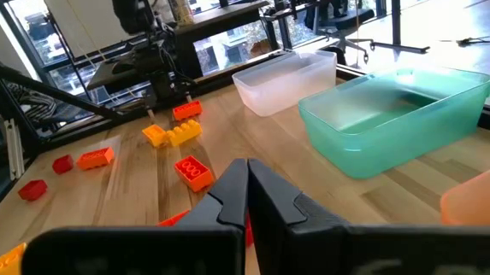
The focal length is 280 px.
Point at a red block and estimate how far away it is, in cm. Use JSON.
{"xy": [63, 164], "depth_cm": 56.3}
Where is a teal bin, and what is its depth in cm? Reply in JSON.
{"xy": [384, 126], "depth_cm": 28.2}
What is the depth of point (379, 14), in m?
3.484
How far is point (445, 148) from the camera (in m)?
0.322
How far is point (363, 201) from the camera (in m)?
0.290
